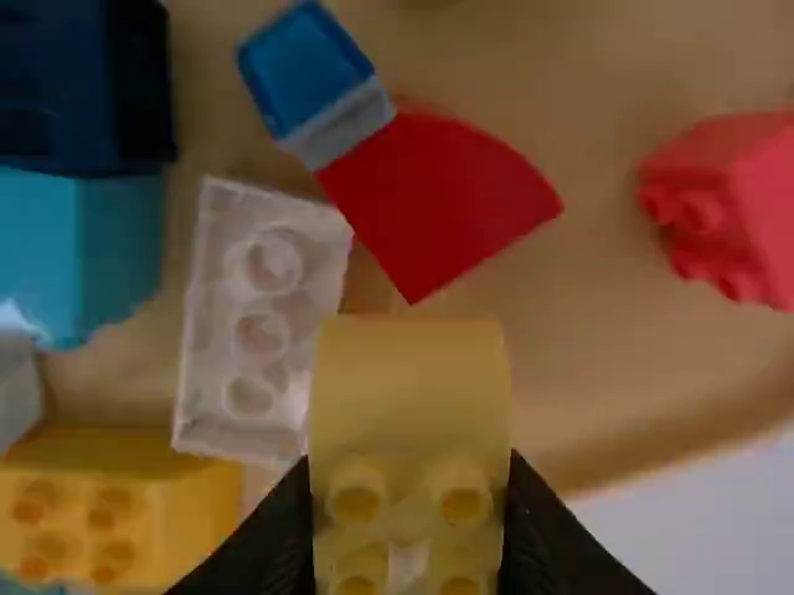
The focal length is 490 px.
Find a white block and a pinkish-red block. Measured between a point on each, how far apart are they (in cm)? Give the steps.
White block: at (263, 316), depth ≈ 9.9 cm
Pinkish-red block: at (732, 211), depth ≈ 8.3 cm
Offset in the image plane ≈ 8.7 cm
Depth offset = 9.9 - 8.3 = 1.6 cm
Straight-line distance = √(offset in the image plane² + depth offset²) = √(8.7² + 1.6²) = 8.8 cm
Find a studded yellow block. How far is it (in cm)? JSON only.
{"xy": [118, 508], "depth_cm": 10.7}
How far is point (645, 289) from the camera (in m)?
0.113
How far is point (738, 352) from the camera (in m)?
0.118
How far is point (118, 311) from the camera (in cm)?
9.7
